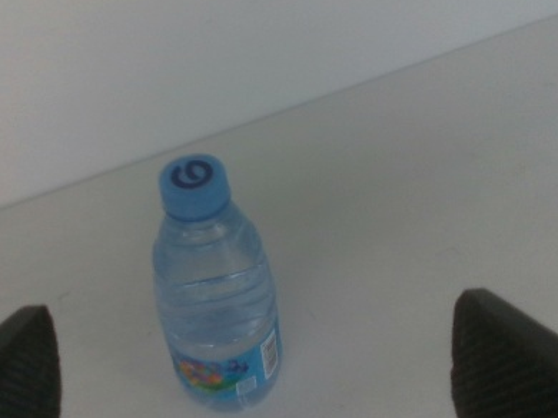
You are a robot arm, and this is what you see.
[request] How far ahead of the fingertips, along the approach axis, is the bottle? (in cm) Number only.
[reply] 17.3
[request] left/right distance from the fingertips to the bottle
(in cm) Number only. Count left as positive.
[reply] +1.6
